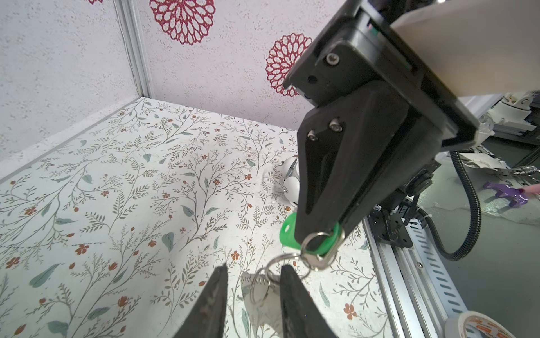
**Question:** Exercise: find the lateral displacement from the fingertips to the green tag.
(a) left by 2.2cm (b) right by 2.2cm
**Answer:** (b)

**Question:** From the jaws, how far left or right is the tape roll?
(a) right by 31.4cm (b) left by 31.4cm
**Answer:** (a)

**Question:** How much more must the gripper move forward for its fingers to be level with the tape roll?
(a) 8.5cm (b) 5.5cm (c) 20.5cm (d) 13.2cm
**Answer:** (a)

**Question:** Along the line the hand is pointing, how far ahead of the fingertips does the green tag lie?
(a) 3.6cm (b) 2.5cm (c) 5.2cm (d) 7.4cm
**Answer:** (b)

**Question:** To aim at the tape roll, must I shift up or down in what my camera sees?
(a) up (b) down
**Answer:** (b)

